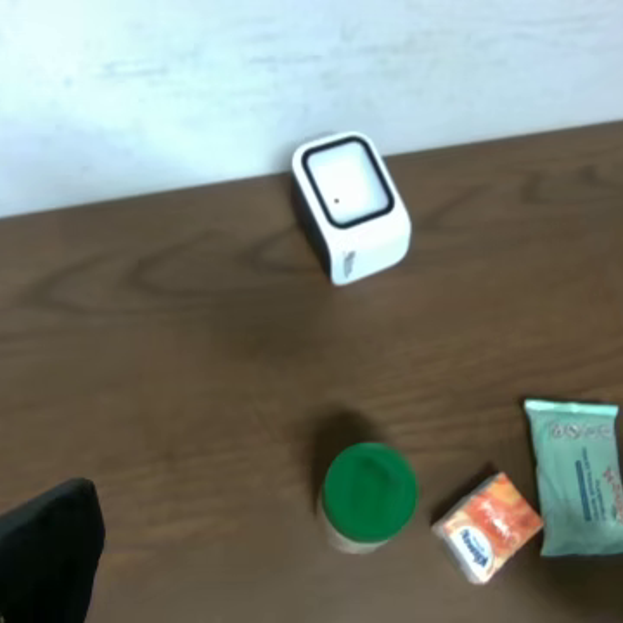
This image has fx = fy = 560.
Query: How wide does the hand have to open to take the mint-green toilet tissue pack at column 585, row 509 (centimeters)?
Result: 6.9 centimeters
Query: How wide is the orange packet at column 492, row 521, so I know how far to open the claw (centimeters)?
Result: 7.2 centimeters
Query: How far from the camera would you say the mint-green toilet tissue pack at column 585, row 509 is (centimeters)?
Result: 45.9 centimeters
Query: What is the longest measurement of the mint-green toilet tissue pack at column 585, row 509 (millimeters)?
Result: 128 millimeters
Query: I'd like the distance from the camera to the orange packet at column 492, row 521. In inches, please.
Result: 17.4 inches
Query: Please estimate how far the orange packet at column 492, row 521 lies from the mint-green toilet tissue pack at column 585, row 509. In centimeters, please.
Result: 8.2 centimeters
